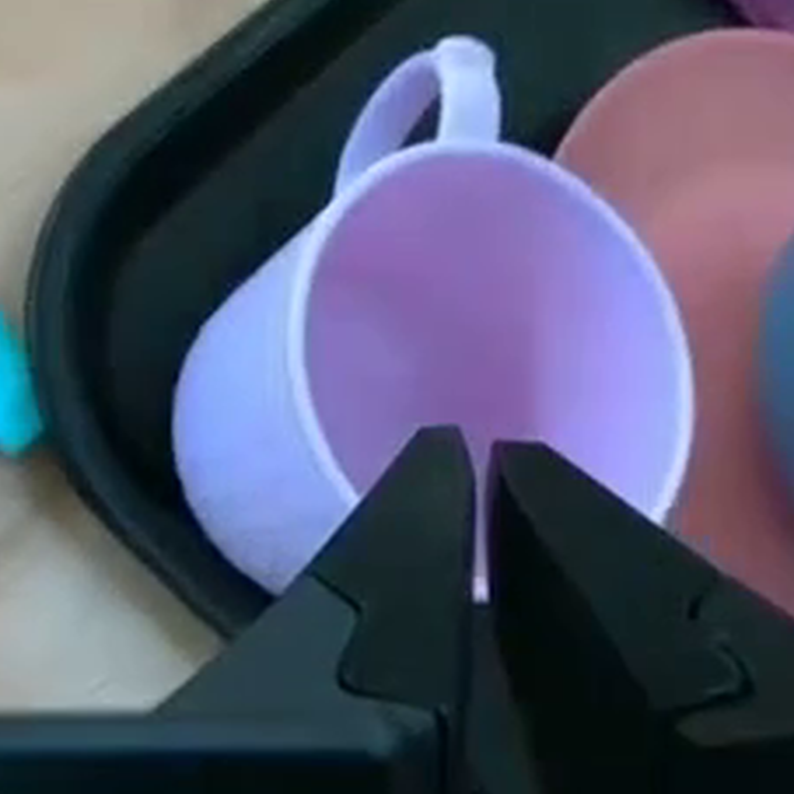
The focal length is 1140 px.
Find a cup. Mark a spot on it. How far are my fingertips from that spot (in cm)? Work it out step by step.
Where the fingertips would meet: at (481, 479), depth ≈ 11.0 cm
Cup: at (452, 355), depth ≈ 25.5 cm
Forward = object depth - fingertip depth = 25.5 - 11.0 = 14.5 cm
Right of the fingertips ≈ 0.7 cm
Down from the fingertips ≈ -0.2 cm
Total distance = √(forward² + right² + down²) = √(14.5² + 0.7² + (-0.2)²) = 14.5 cm
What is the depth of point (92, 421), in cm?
25.6
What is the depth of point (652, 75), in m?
0.358
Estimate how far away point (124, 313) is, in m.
0.277
